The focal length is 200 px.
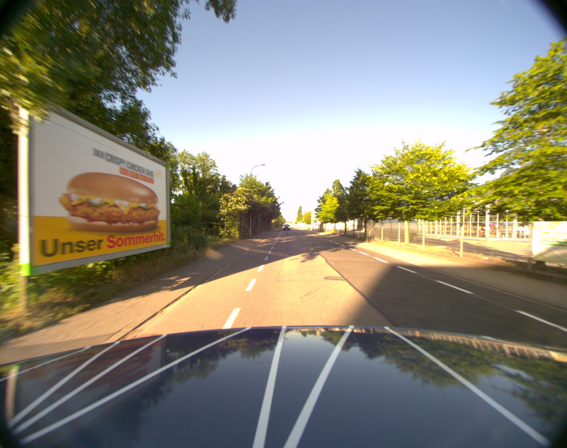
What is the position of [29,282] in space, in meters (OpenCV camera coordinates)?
(-3.96, 0.87, 3.09)

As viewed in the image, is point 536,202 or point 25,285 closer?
point 25,285

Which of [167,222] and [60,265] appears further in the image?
[167,222]

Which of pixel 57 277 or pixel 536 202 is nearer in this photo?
pixel 57 277

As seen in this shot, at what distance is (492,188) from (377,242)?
450 inches

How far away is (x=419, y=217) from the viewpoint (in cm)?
1281

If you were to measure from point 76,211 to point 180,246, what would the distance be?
4.44m

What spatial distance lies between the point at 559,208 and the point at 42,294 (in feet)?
43.4

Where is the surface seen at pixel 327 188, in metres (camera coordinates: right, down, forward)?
(12.61, -10.99, 58.14)

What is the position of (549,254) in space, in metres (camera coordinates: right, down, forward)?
(8.05, 0.85, 6.06)

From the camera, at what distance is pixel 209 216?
77.6ft

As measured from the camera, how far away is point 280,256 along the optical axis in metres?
10.1

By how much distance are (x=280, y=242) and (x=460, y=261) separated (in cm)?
1237

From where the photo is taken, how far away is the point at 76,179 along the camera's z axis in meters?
3.80

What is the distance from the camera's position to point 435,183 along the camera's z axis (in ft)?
36.8

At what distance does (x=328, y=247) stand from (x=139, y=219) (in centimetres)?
1109

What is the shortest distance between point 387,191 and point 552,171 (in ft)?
23.7

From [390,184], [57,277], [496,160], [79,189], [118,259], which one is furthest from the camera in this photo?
[390,184]

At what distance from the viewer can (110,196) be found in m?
4.58

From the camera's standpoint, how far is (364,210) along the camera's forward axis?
75.7ft

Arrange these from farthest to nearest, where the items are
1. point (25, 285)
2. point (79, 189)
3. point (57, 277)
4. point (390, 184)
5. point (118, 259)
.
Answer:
point (390, 184)
point (118, 259)
point (79, 189)
point (57, 277)
point (25, 285)

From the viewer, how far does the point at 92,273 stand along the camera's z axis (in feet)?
14.3

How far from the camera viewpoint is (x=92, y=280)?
431 cm
